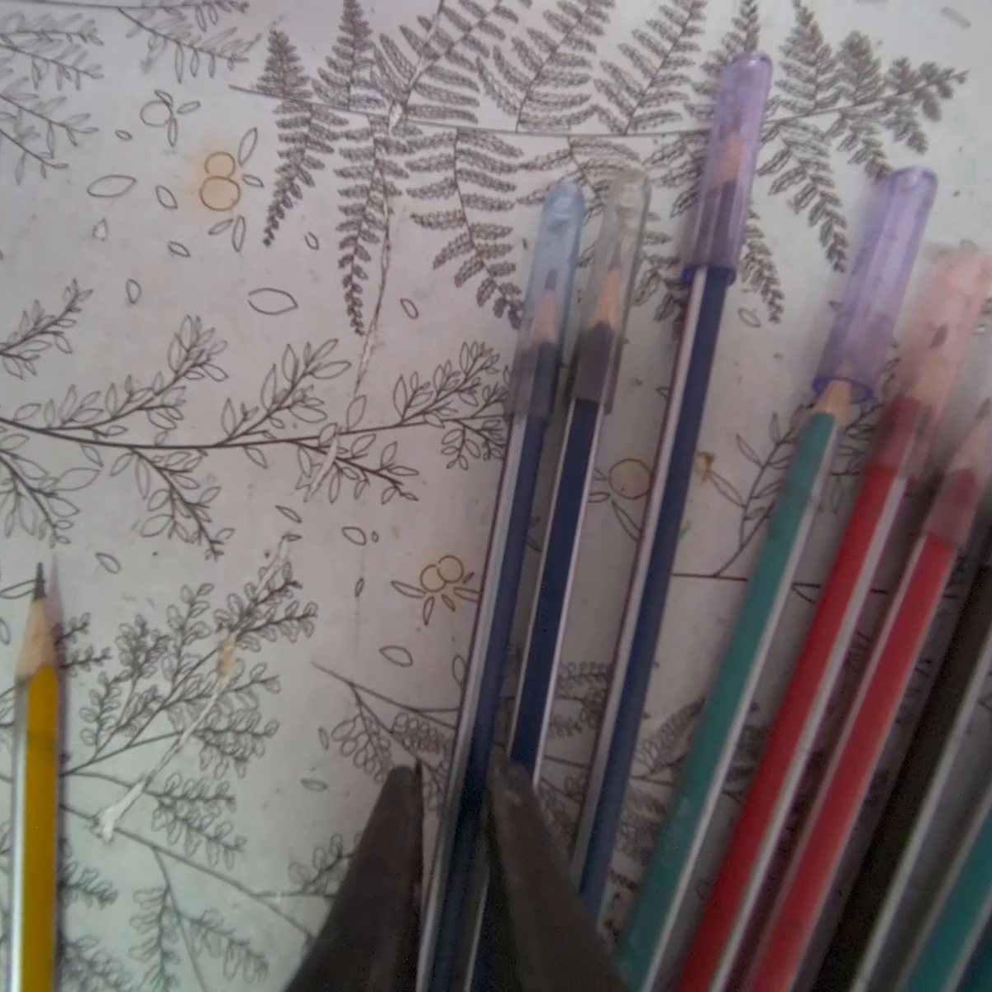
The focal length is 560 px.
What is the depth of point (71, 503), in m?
0.116
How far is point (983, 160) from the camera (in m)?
0.123
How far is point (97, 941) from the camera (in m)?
0.104
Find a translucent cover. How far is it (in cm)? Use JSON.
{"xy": [878, 283], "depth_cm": 11.2}
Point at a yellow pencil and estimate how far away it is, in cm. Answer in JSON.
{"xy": [35, 794], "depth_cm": 10.5}
